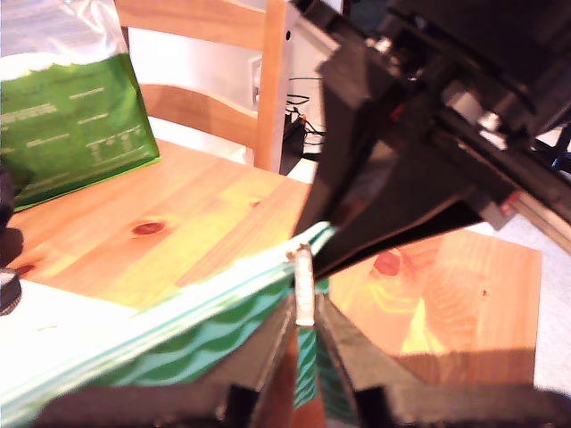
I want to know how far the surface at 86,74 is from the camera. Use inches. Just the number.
15.6
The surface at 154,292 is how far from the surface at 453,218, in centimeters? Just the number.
24.8
